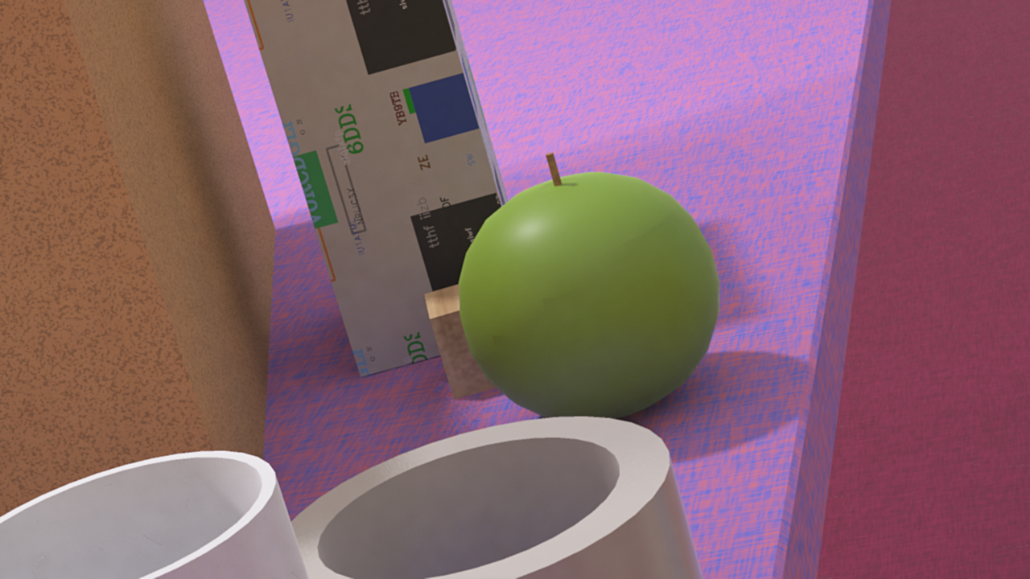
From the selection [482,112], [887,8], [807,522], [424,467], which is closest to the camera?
[424,467]

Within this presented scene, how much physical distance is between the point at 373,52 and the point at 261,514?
13.14 inches

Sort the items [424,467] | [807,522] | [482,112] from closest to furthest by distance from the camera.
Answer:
[424,467]
[807,522]
[482,112]

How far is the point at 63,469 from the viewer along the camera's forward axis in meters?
0.683

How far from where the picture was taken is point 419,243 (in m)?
0.832

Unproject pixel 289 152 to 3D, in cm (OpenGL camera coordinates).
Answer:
(-11.6, 7.0, -122.2)

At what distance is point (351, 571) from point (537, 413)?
15.0cm

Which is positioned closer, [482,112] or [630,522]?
[630,522]

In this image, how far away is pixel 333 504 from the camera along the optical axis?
60.2 cm

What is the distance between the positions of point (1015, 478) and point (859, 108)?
1.674 m

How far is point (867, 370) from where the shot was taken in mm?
3043

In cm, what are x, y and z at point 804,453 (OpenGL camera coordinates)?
(8.3, -4.7, -68.5)

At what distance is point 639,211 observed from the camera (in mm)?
714

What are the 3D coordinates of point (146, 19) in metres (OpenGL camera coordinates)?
(-0.127, 0.093, -0.821)

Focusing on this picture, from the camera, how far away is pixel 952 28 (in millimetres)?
4600

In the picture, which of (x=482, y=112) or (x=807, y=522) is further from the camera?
(x=482, y=112)

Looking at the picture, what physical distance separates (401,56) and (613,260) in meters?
0.147

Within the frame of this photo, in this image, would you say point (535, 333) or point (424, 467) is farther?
point (535, 333)

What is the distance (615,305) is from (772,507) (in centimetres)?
8.7

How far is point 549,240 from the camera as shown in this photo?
707 millimetres

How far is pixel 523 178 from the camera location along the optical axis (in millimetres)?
1047

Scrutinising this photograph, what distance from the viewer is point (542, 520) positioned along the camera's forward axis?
2.023 feet

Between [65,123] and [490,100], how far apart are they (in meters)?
0.569
